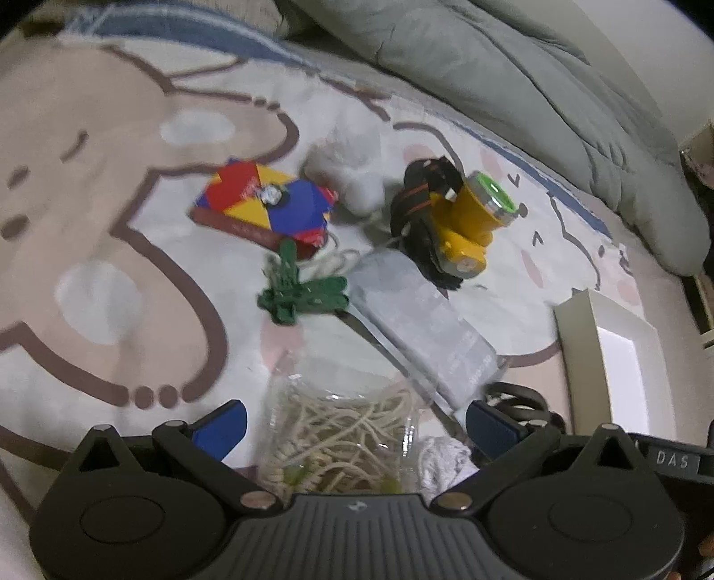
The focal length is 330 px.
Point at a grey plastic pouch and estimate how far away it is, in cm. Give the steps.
Position in the image: (421, 318)
Edge pixels: (357, 264), (479, 394)
Apparent size = √((479 - 357)² + (394 - 264)²) = 178 px
Real size ≈ 12.6 cm
Distance from the camera = focal length × real size / apparent size = 330 × 12.6 / 178 = 23.4 cm
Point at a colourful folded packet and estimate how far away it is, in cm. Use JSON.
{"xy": [265, 203], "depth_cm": 21.0}
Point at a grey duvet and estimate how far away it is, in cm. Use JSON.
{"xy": [513, 71], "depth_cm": 41.6}
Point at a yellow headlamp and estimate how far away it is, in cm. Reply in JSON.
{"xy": [464, 222], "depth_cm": 24.2}
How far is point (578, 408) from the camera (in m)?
0.28
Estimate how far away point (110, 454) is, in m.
0.07
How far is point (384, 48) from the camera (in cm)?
36.8
